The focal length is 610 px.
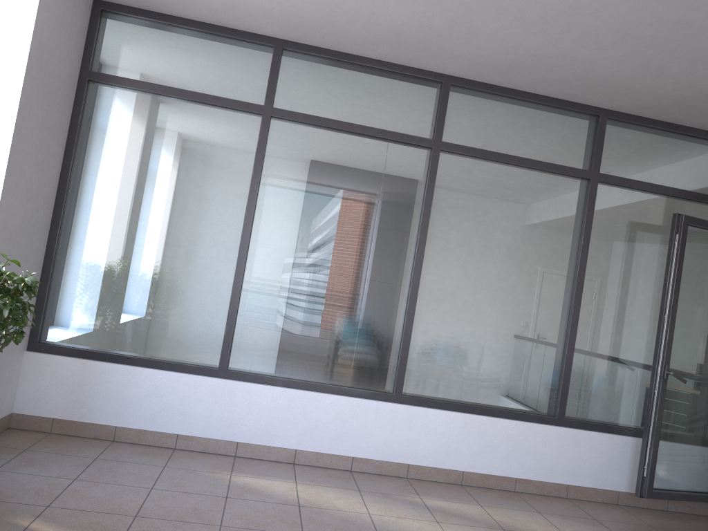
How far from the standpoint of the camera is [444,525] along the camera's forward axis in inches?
136

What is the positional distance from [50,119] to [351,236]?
6.77 ft

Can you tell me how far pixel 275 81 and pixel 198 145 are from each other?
0.70 metres

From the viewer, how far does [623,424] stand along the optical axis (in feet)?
15.1

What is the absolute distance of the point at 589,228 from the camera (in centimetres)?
458

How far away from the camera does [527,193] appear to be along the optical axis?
14.9 feet

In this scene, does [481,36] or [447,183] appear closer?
[481,36]

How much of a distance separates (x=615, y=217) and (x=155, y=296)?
134 inches

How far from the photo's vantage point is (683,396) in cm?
440

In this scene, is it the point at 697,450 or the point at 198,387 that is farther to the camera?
the point at 697,450

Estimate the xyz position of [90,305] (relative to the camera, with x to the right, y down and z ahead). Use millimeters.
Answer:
(-1766, 271, 4105)

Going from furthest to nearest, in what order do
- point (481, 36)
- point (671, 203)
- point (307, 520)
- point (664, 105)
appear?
point (671, 203)
point (664, 105)
point (481, 36)
point (307, 520)

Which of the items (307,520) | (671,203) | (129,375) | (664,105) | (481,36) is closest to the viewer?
(307,520)

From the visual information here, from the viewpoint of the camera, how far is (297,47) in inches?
170

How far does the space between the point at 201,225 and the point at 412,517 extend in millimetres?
2317

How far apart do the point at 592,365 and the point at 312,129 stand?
106 inches

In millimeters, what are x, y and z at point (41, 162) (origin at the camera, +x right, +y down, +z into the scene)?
(-1911, -628, 3753)

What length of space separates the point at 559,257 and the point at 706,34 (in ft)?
5.79

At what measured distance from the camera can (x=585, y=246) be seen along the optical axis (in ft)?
15.0

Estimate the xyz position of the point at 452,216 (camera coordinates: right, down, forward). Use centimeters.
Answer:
(72, -35, 446)

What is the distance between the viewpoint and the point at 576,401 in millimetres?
4550

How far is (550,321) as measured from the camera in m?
4.54
